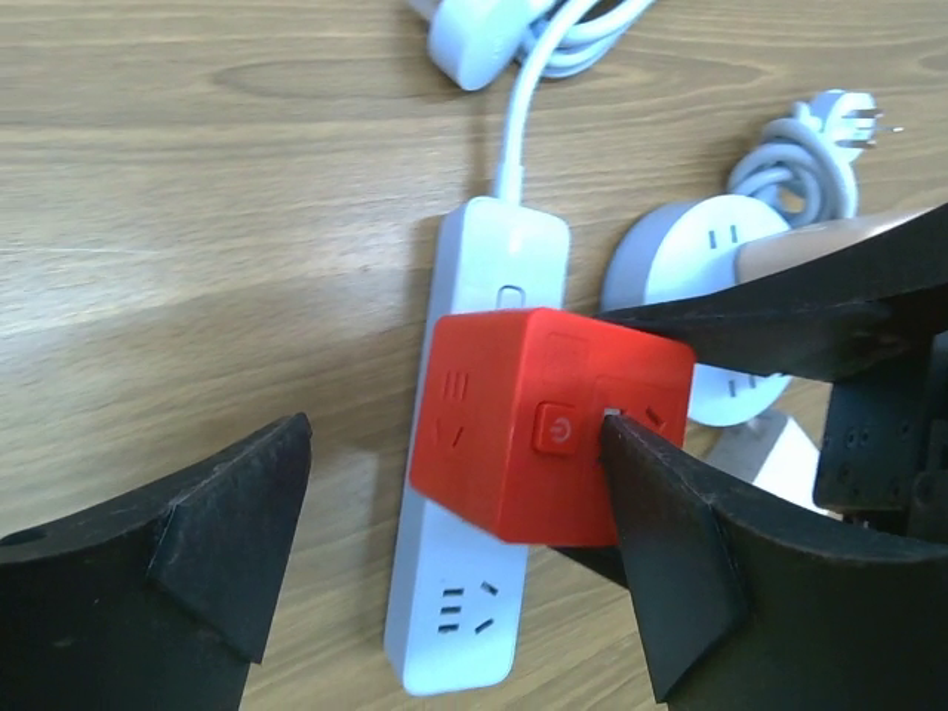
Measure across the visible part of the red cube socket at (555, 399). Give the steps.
Physical span: about 5.8 cm
Edges: (531, 542), (570, 314)
Span in pixels = sqrt((570 - 531)^2 + (542 - 314)^2) = 231 px
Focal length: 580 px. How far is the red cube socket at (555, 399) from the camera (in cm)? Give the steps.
Depth = focal length * physical span / span in pixels = 580 * 5.8 / 231 = 14.6 cm
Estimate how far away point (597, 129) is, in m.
0.25
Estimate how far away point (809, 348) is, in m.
0.15
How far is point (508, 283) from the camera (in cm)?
20.4
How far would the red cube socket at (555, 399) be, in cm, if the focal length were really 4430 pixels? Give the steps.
Depth = focal length * physical span / span in pixels = 4430 * 5.8 / 231 = 111.2 cm
